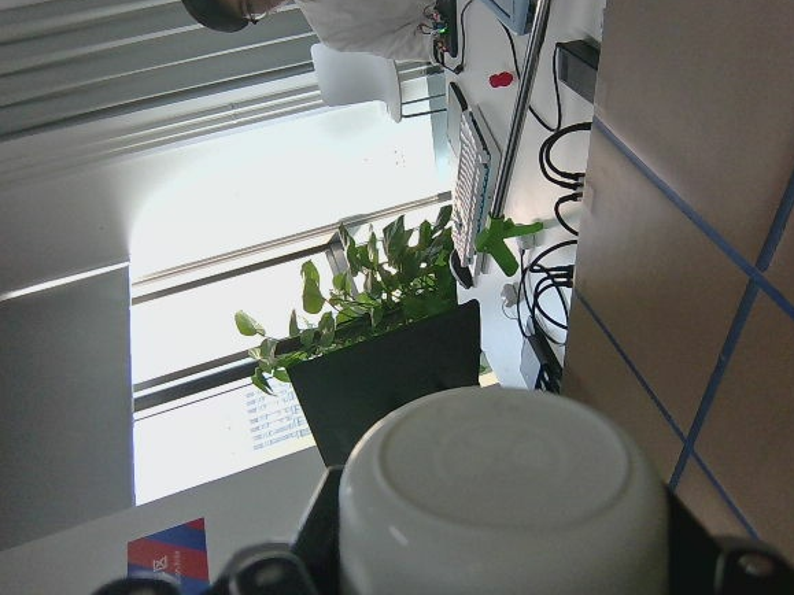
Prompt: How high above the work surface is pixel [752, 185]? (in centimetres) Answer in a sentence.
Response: Relative to the work surface, the height of pixel [752, 185] is 0.0 cm.

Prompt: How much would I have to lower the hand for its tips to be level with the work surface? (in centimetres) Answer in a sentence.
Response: The fingertips are 28.3 cm off the work surface.

